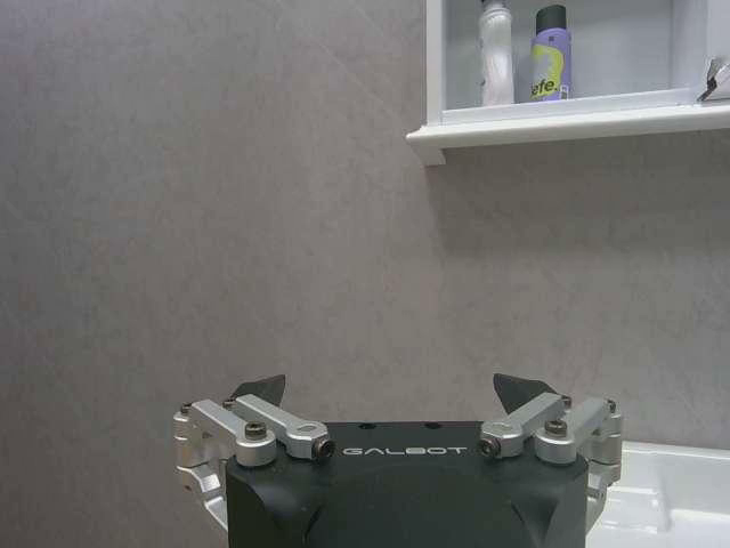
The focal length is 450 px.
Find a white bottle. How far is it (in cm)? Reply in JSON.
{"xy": [495, 22], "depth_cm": 51.9}
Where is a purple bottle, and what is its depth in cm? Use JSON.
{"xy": [551, 82], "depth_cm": 51.1}
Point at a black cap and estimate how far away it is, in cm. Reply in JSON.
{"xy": [551, 17], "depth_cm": 51.2}
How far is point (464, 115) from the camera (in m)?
0.51
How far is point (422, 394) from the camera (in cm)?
63.7
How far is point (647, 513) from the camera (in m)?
0.50
